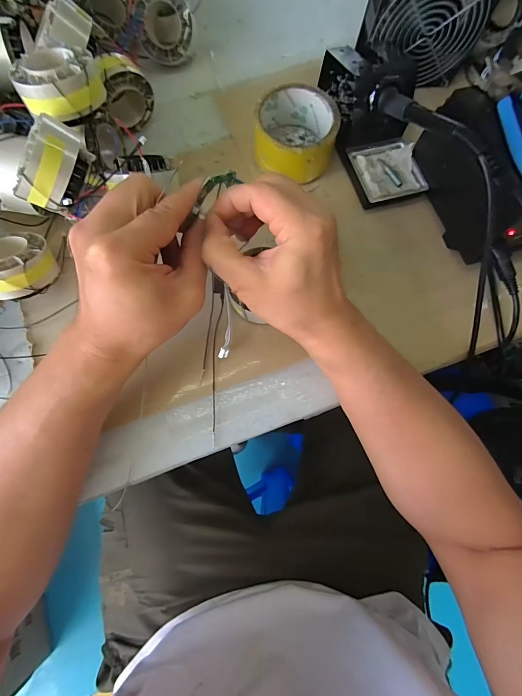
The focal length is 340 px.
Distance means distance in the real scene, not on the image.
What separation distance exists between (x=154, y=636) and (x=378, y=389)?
361mm

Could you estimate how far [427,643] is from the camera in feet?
1.24

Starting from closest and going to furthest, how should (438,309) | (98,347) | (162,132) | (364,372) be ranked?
(98,347), (364,372), (438,309), (162,132)

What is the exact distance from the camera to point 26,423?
0.731ft

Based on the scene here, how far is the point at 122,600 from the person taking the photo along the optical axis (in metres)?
0.39

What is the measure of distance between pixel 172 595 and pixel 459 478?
1.078 ft

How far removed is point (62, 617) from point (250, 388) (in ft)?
3.48

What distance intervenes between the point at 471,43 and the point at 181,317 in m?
0.44

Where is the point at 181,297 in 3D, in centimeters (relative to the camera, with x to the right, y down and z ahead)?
(-5.3, -3.3, 22.5)

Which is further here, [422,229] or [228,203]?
[422,229]

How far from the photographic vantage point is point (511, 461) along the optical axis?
51.1 cm

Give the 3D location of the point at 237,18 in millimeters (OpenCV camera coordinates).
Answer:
(-30, -430, 441)

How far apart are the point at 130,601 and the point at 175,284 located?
380 millimetres

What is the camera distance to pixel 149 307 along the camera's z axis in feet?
0.70

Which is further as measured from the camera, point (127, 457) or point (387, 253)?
point (387, 253)

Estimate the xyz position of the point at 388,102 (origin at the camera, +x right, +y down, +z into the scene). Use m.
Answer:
(0.121, -0.232, 0.320)

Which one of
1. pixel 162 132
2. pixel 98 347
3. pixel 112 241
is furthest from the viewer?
pixel 162 132

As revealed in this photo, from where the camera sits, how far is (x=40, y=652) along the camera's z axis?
0.87 meters

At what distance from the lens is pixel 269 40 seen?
1.417 feet

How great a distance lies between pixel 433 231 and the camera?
359 millimetres

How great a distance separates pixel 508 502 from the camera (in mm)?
269

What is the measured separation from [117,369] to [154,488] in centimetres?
23.0

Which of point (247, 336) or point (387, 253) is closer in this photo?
point (247, 336)
